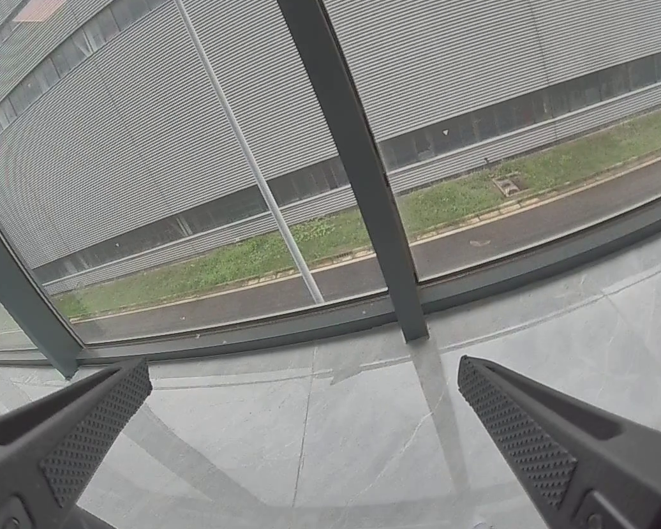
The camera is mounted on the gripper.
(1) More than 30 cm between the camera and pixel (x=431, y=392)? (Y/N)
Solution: Y
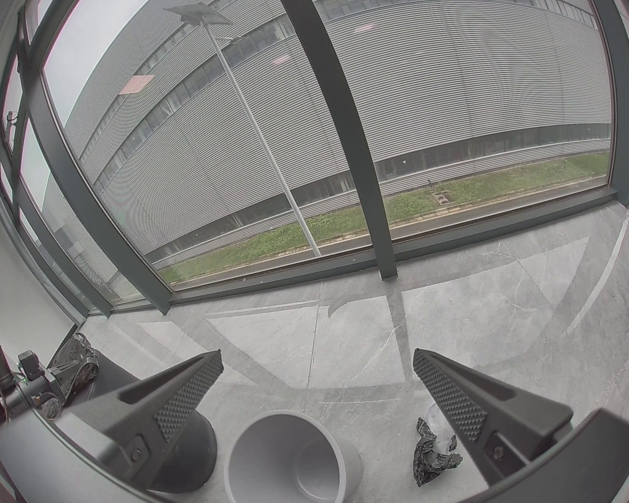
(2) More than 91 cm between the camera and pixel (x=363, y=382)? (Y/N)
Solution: N
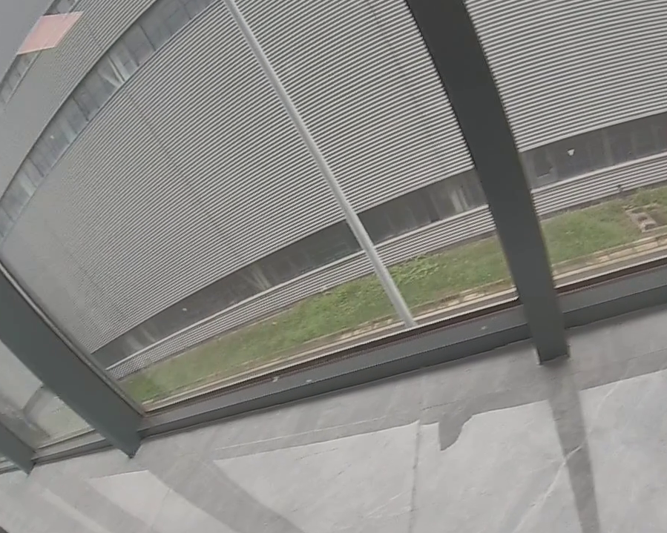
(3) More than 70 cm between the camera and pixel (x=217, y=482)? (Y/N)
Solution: Y
